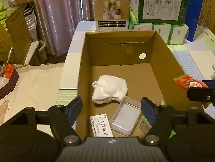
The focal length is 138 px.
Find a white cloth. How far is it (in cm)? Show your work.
Position in the image: (110, 89)
Opposite edges: (109, 75), (109, 102)
Size in pixels = 102 - 75 = 27 px
Physical size ≈ 7.0 cm
Depth = focal length · physical size / size in pixels = 138 · 7.0 / 27 = 35.8 cm
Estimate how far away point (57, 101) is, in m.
0.36
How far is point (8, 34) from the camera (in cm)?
75.8
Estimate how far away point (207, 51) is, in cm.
53.9
